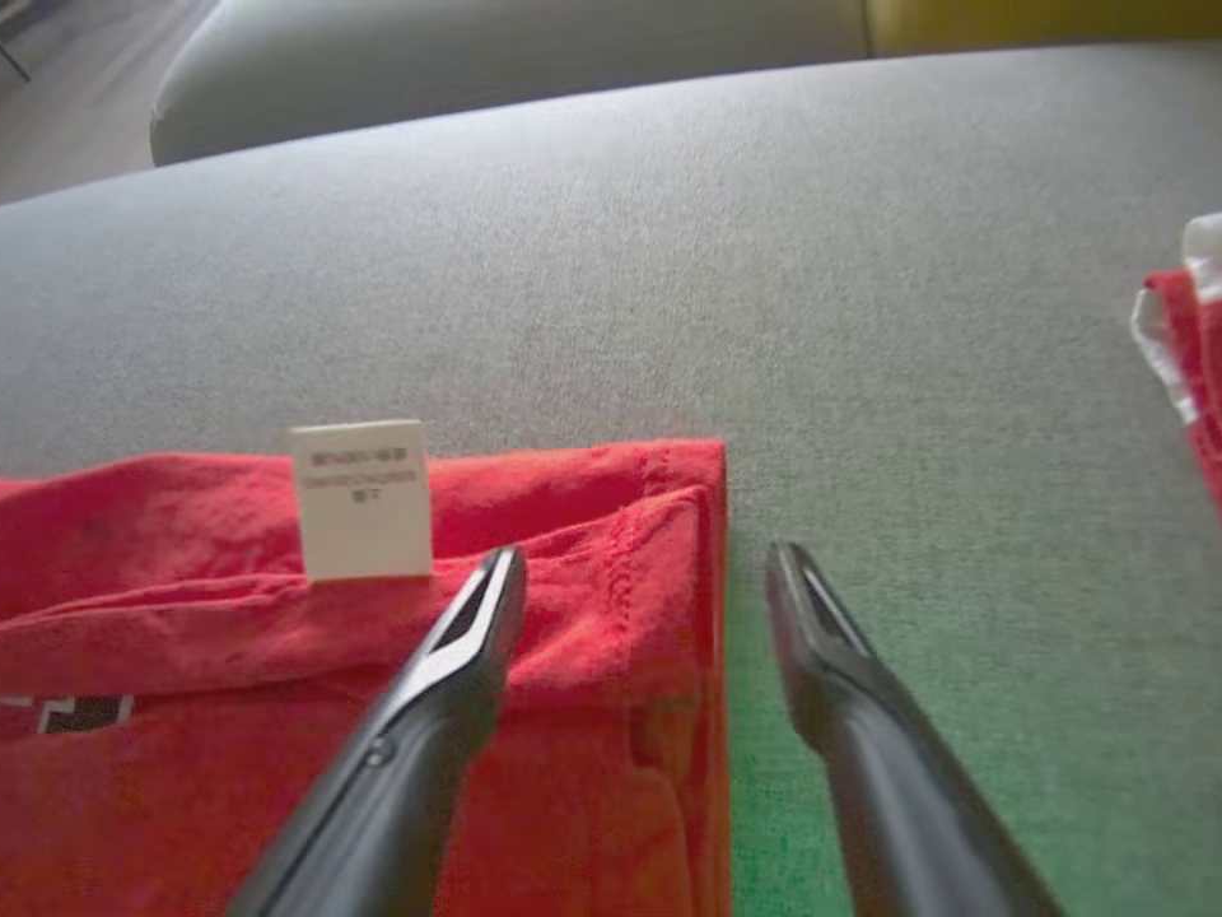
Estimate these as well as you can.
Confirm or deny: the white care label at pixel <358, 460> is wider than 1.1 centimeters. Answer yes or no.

yes

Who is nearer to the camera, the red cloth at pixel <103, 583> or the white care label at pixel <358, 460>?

white care label

